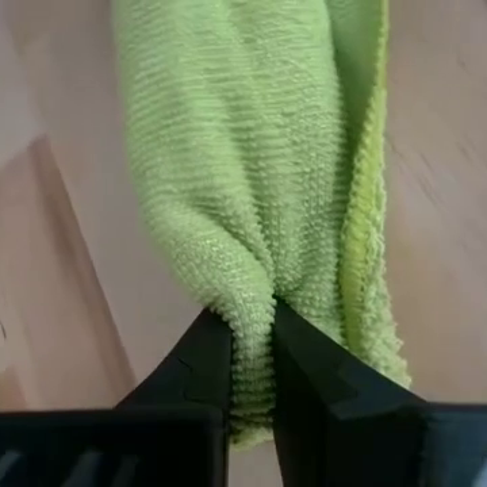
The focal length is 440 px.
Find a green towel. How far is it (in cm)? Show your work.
Position in the image: (252, 75)
Edge pixels: (148, 224), (383, 211)
Span in pixels = √((383 − 148)² + (224 − 211)²) = 235 px
Real span ≈ 5.6 cm
Distance = focal length × real span / span in pixels = 440 × 5.6 / 235 = 10.5 cm
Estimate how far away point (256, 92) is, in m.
0.107
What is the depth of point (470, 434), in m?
0.035
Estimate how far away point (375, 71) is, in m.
0.105
